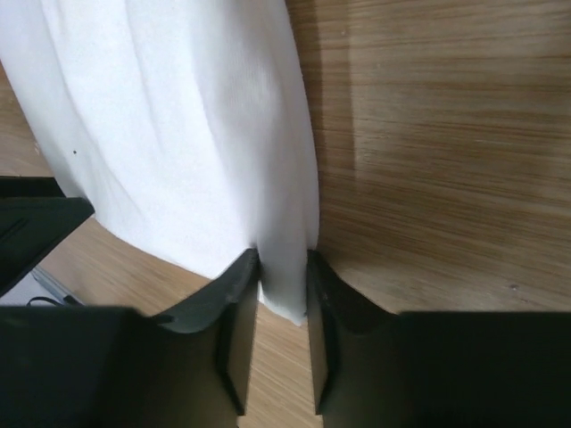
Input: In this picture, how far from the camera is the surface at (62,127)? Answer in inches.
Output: 8.7
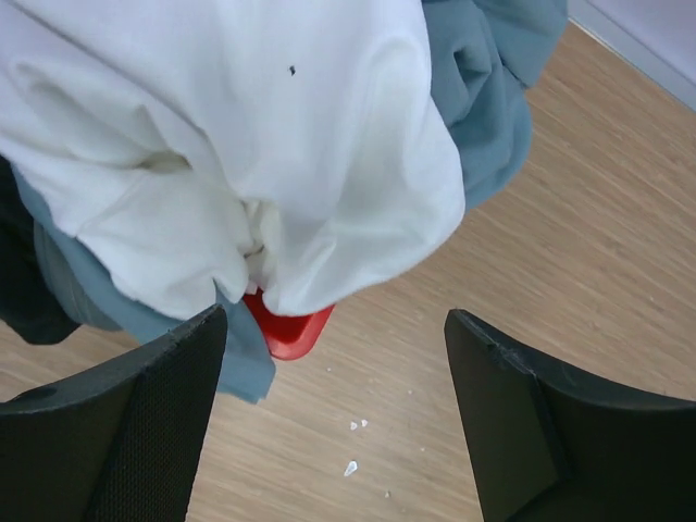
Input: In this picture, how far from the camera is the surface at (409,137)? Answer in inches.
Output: 6.7
